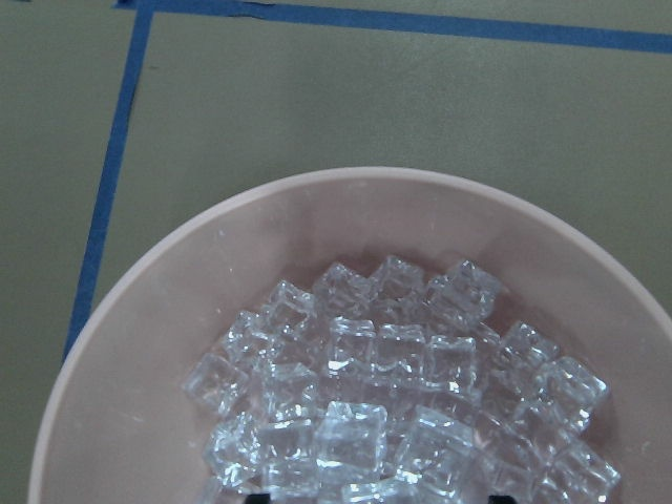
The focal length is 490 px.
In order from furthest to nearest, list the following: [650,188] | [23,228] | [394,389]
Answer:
[23,228] → [650,188] → [394,389]

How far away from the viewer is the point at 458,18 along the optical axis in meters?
0.255

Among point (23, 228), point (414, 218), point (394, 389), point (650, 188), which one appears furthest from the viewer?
point (23, 228)

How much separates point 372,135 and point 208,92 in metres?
0.092

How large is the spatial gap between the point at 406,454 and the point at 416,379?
0.028 m

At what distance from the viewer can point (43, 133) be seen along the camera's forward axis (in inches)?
10.57

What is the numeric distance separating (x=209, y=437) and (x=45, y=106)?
0.205 metres

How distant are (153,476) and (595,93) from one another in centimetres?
26.7

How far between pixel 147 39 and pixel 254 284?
0.163 m

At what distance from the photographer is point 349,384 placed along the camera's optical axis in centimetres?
19.9

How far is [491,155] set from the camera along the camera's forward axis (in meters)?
0.244

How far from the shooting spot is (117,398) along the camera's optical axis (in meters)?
0.173

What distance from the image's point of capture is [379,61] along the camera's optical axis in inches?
10.06

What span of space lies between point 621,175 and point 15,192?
31.7cm

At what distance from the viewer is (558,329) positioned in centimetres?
17.7

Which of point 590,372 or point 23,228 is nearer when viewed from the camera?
point 590,372

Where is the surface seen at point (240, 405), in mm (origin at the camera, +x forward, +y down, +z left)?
(202, 65, 40)

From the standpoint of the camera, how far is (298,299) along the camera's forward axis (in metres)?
0.210

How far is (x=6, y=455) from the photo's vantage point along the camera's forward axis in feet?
0.816

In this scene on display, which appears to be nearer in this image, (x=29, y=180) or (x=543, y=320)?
(x=543, y=320)

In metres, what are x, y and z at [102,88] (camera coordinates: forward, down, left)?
(0.268, -0.090, 0.130)

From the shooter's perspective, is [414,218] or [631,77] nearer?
[414,218]

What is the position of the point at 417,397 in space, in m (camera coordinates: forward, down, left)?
(0.195, 0.059, -0.032)
